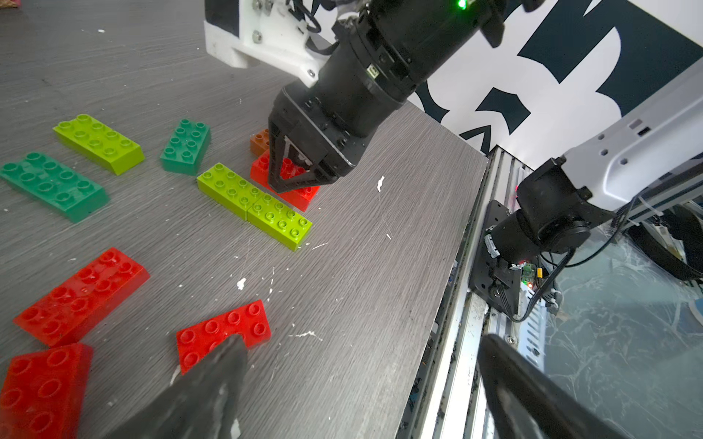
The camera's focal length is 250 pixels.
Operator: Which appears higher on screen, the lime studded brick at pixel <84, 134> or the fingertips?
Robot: The lime studded brick at pixel <84, 134>
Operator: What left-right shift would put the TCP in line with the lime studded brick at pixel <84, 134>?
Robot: Left: 270 millimetres
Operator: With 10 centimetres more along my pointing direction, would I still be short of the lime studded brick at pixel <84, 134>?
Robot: Yes
